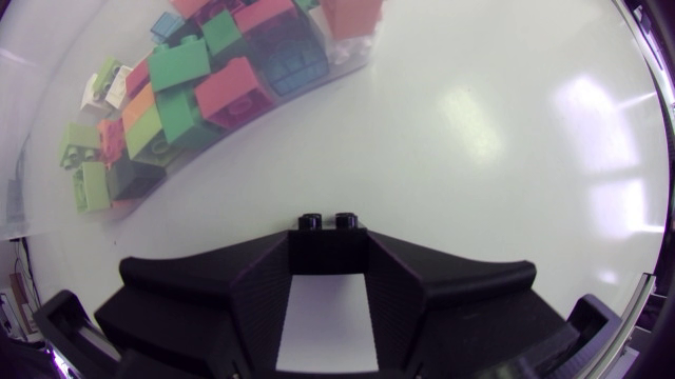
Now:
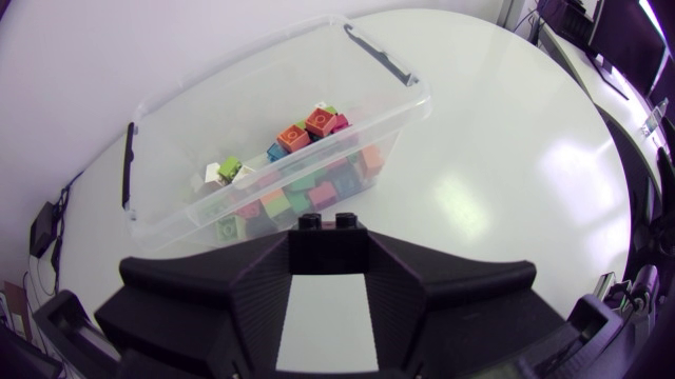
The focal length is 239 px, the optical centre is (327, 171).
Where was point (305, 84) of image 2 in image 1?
out of view
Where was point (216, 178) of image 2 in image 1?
[90, 98]
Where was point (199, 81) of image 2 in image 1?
out of view
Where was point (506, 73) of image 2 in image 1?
out of view
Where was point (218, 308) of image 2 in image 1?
on the gripper
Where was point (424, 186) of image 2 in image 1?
[478, 82]
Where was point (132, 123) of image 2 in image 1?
out of view
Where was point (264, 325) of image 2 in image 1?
on the gripper
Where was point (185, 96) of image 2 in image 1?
out of view
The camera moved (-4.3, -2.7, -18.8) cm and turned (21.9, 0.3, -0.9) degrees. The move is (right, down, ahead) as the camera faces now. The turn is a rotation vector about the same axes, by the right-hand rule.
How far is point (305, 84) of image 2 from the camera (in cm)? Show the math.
Match in image 1: out of view, so can't triangulate
Depth ≈ 31.5 cm
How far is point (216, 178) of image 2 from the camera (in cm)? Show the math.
Match in image 1: (90, 98)
Lens distortion: too large to triangulate
Depth ≈ 32.5 cm
